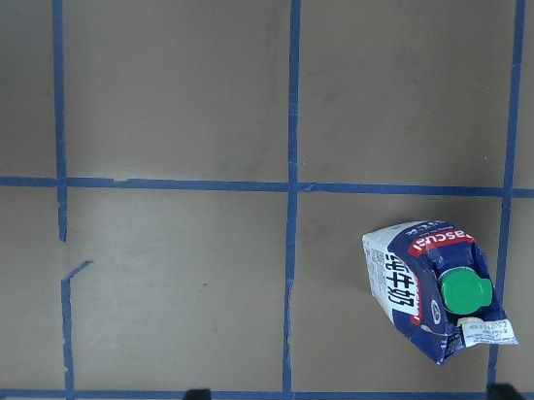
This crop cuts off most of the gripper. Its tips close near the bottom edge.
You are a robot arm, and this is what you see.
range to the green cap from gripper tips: 178 mm.
